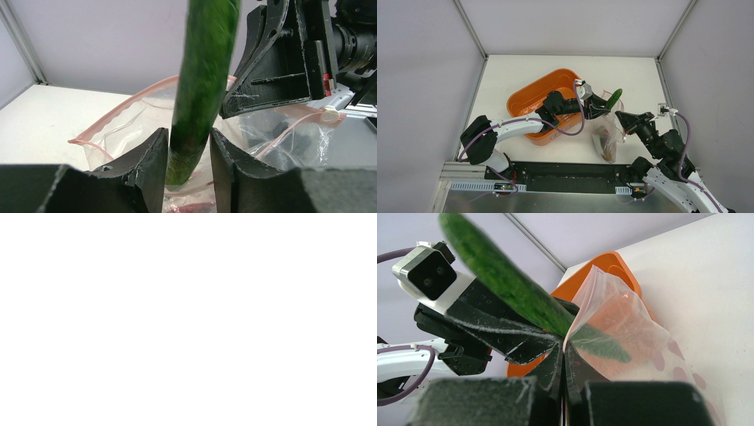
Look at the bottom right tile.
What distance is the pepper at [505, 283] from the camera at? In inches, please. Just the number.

5.7

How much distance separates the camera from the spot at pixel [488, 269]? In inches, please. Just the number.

5.4

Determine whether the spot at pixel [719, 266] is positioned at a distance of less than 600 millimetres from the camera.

yes

